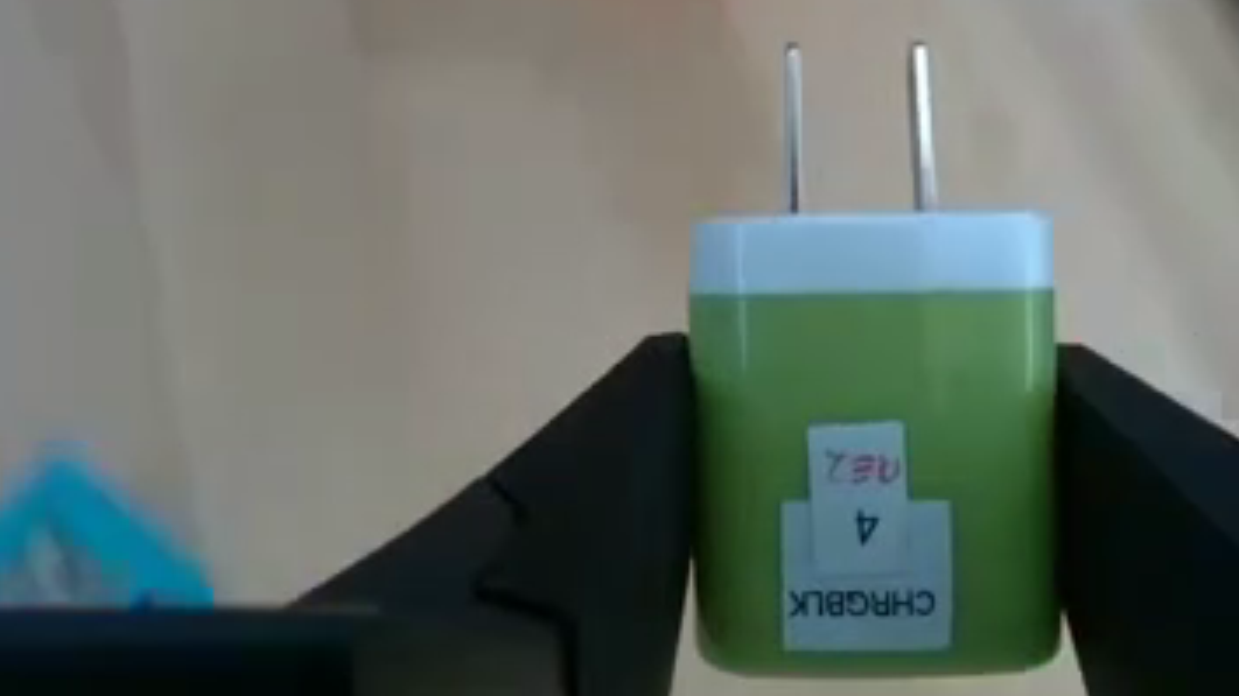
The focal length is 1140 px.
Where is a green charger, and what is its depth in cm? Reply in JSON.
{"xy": [873, 316], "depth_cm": 9.4}
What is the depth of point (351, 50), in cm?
25.5
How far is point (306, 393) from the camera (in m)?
0.215
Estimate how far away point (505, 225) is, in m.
0.247
